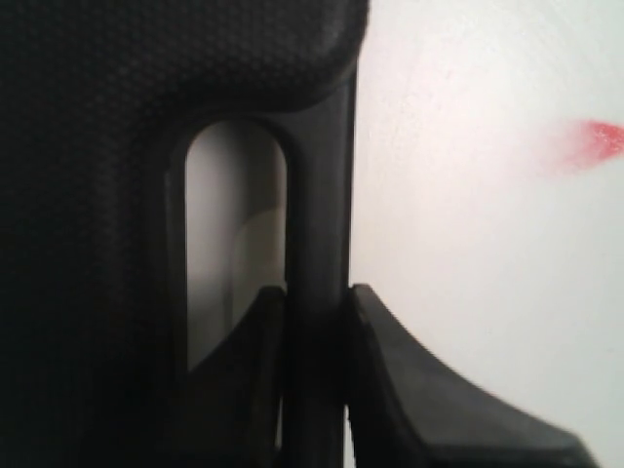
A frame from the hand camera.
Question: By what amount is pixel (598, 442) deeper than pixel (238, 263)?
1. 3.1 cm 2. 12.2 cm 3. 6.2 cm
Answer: 1. 3.1 cm

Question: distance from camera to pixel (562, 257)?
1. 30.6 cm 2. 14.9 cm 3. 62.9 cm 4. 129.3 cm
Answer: 2. 14.9 cm

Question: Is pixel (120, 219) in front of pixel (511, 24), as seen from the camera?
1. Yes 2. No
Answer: 1. Yes

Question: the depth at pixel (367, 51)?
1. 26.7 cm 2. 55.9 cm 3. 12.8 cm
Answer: 3. 12.8 cm

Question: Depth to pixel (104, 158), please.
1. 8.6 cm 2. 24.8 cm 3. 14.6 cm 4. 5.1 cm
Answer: 1. 8.6 cm

